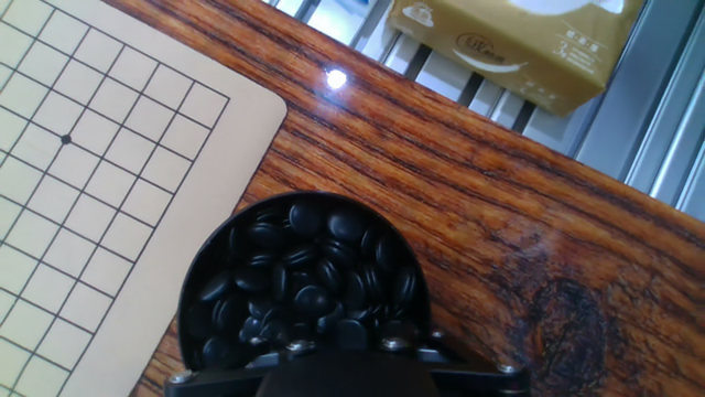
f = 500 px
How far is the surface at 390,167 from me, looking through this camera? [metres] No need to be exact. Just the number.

0.32

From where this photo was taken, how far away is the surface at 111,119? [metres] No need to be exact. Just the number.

0.30

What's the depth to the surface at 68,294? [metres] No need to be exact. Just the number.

0.29

